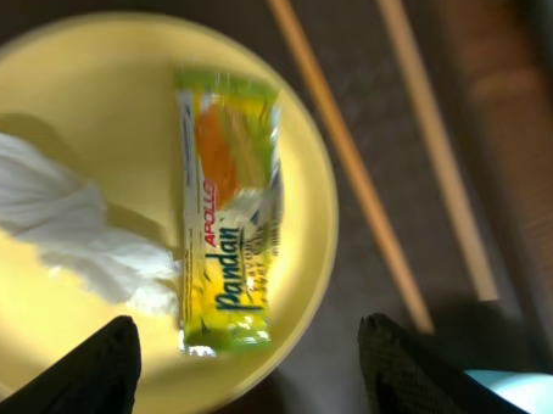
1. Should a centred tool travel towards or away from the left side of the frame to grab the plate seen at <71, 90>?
Towards.
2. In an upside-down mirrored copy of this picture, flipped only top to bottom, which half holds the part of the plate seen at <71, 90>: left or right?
Left.
